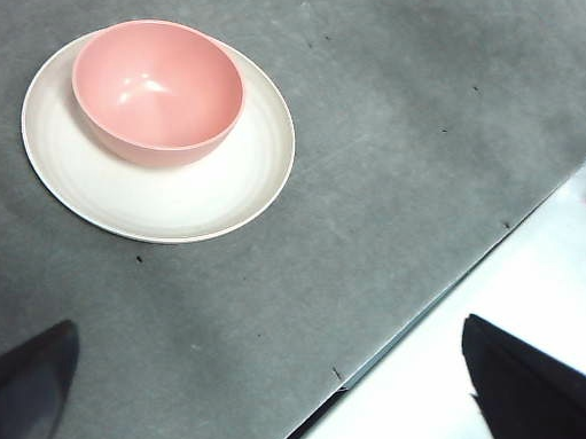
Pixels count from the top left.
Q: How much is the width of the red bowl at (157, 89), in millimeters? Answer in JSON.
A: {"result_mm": 119}
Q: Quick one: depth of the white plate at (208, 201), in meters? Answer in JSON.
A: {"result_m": 0.396}
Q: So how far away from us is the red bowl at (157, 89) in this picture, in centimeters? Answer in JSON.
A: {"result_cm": 42.9}
